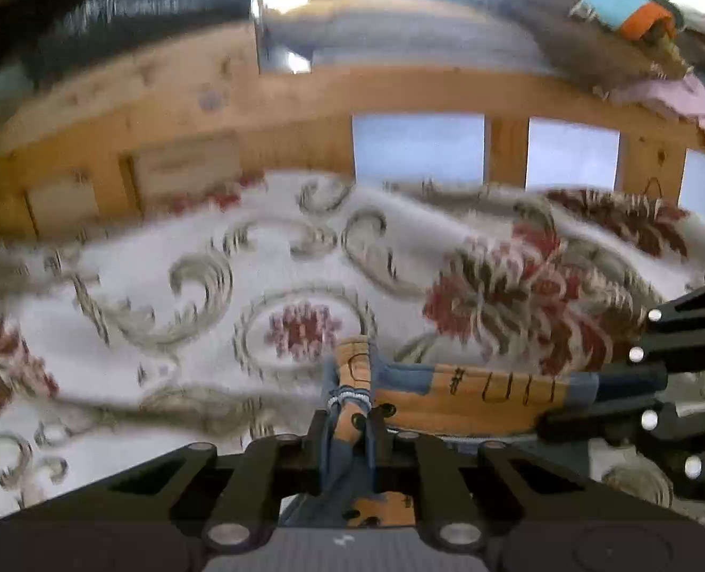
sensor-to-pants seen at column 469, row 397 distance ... 16.4 centimetres
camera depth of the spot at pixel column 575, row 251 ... 22.7 centimetres
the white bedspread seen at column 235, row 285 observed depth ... 25.0 centimetres
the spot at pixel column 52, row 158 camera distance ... 38.2 centimetres
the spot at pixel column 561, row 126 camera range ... 37.0 centimetres
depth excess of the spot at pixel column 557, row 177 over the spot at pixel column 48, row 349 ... 15.1 centimetres
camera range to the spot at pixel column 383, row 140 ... 40.2 centimetres
